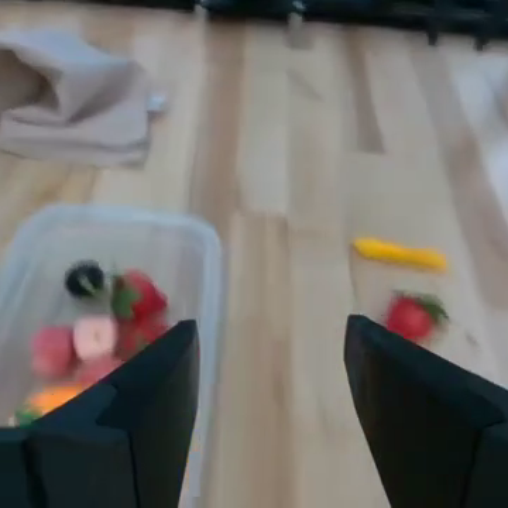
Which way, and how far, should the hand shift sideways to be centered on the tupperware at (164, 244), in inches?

Left 2.3 inches

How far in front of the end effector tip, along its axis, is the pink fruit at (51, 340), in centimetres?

13.2 centimetres

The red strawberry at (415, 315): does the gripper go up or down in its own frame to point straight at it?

Down

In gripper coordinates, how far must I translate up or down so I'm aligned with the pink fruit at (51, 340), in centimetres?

Down 7.8 centimetres

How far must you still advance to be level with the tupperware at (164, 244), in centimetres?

22.4 centimetres

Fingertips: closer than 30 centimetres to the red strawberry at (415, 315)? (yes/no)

Yes

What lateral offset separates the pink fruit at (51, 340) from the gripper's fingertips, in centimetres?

Left 11.1 centimetres

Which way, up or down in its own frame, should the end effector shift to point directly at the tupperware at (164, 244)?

Down

